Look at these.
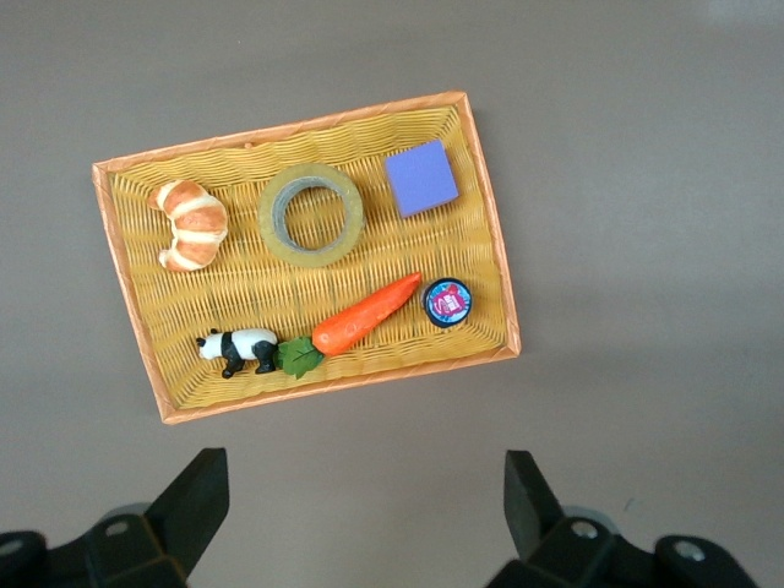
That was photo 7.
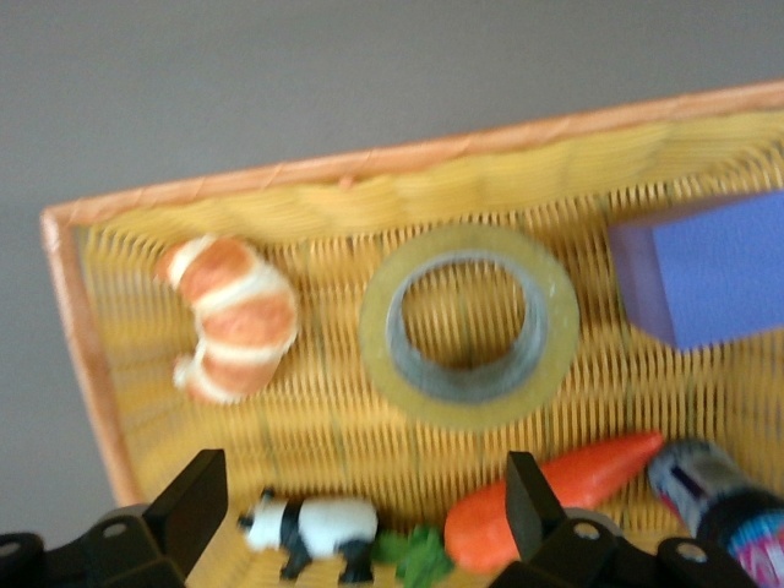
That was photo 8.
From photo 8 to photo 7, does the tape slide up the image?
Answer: Yes
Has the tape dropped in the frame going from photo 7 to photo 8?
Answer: Yes
